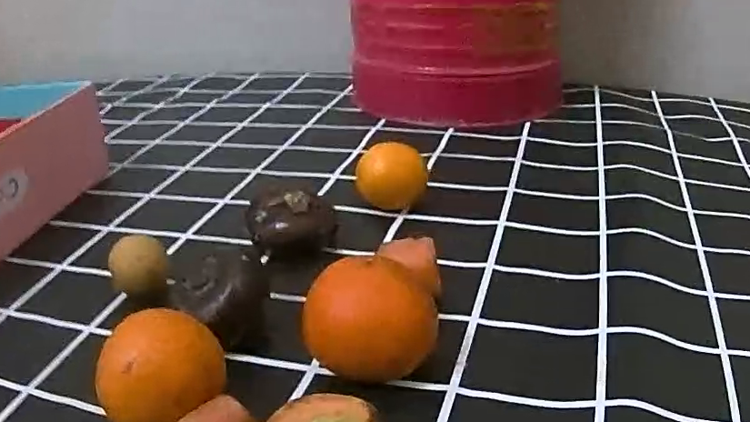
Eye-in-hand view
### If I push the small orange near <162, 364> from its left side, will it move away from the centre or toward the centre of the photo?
Toward the centre.

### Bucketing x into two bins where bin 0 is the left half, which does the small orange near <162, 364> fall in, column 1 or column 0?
Column 0.

